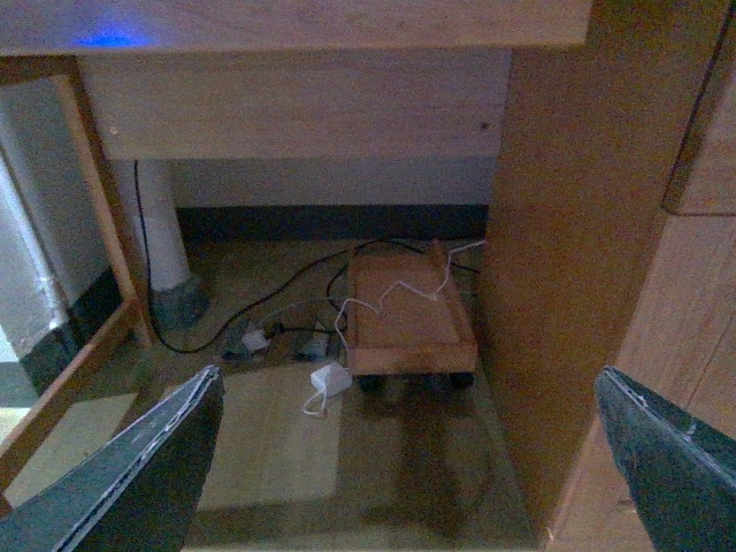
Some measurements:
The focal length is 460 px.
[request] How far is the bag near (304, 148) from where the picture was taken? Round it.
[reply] Not in the image.
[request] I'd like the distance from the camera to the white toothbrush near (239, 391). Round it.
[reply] Not in frame.
